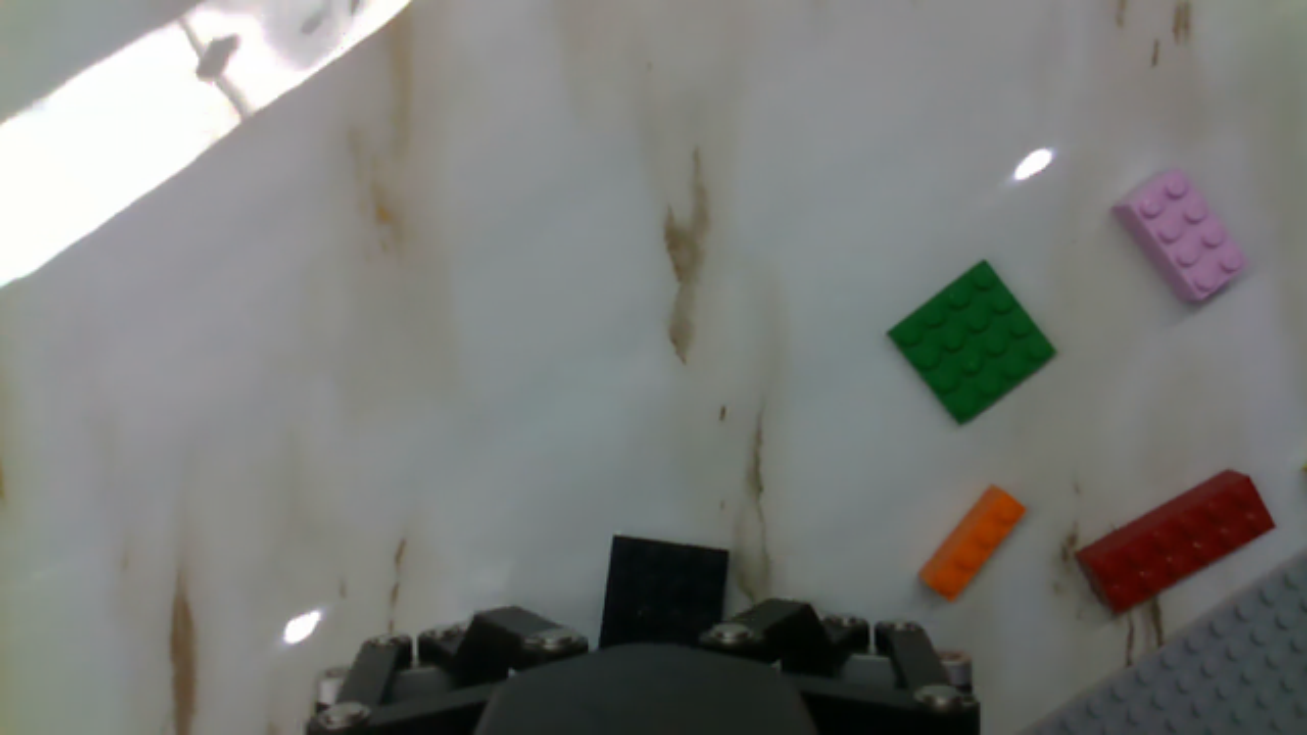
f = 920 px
[INFO] sensor-to-grey studded plate distance (centimetres): 25
[INFO] the green brick located at <973, 341> width (centimetres): 3
[INFO] the small black brick located at <664, 589> camera range (centimetres): 25
[INFO] dist the green brick located at <973, 341> to the grey studded plate located at <1226, 664> (centimetres): 11
[INFO] the green brick located at <973, 341> distance from lens (centimetres): 25
